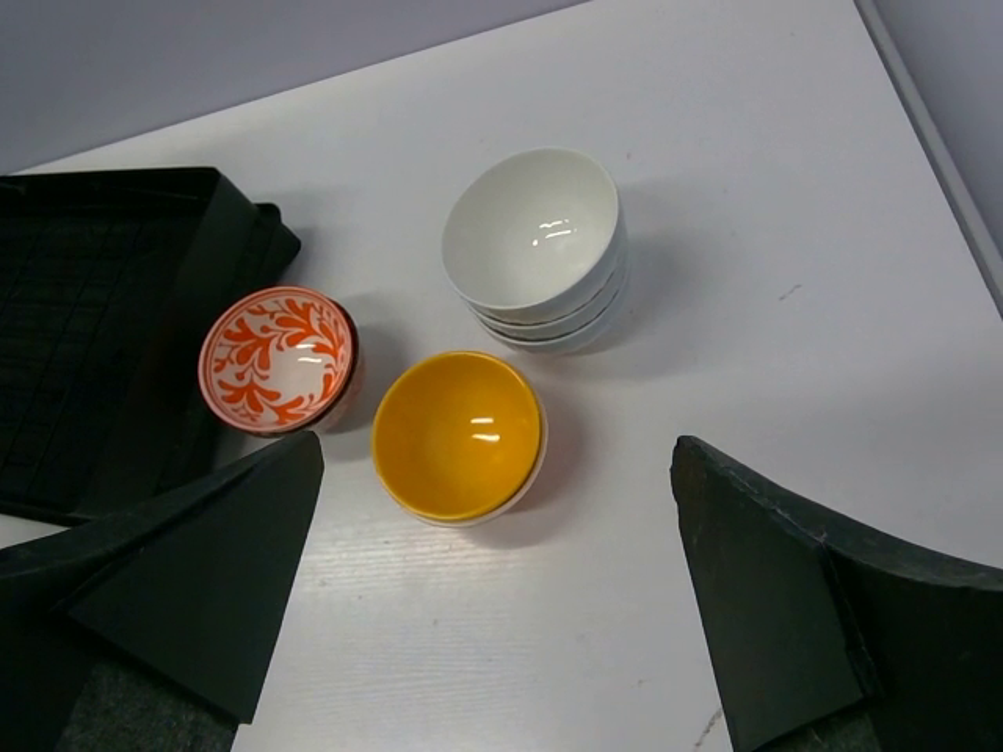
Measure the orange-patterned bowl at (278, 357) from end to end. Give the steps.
Physical size ≈ 11.5 cm
Opposite edges: (241, 430), (311, 290)
Size in the image = √((311 - 241)² + (430 - 290)²) = 157 px
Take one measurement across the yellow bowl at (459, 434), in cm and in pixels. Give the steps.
Physical size ≈ 11.3 cm
Opposite edges: (372, 437), (544, 437)
Size in the image = 544 - 372 = 172 px
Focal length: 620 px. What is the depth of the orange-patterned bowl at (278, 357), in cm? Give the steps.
Distance = focal length · physical size / size in the image = 620 · 11.5 / 157 = 45.4 cm
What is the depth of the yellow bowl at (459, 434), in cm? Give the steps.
Distance = focal length · physical size / size in the image = 620 · 11.3 / 172 = 40.7 cm
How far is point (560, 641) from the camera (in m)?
0.393
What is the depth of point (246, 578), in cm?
11.0
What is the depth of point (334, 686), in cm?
41.8
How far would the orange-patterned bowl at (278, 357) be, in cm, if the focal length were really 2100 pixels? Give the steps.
Distance = focal length · physical size / size in the image = 2100 · 11.5 / 157 = 153.8 cm
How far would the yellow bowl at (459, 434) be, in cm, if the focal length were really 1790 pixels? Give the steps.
Distance = focal length · physical size / size in the image = 1790 · 11.3 / 172 = 117.6 cm
